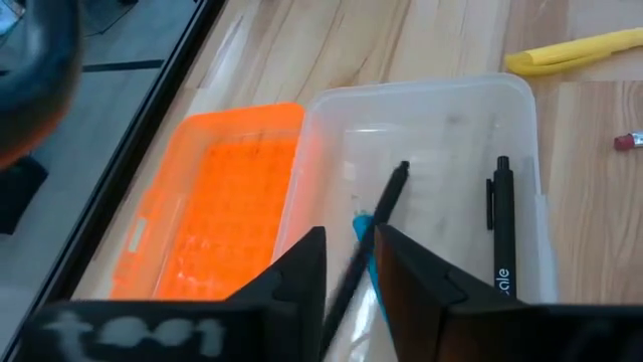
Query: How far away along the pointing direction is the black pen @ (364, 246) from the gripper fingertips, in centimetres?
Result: 7.3
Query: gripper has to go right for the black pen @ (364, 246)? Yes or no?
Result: yes
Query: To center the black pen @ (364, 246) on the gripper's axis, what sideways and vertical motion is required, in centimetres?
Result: 1.4 right / 4.6 down
